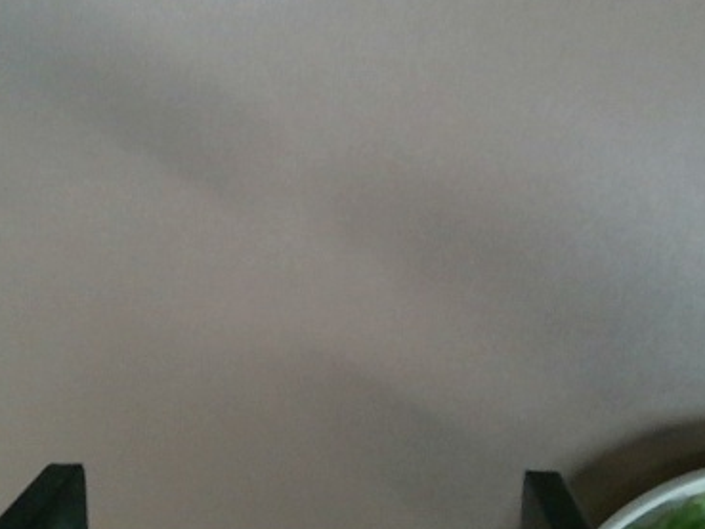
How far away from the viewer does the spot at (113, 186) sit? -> 302mm.
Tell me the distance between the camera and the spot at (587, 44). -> 284mm.
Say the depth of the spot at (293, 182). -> 300mm.
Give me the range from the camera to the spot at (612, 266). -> 308mm.
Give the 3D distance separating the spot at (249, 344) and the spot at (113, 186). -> 87mm.
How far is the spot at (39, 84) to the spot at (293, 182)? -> 108mm.
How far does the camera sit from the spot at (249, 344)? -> 320mm.
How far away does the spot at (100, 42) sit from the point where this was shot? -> 286mm.
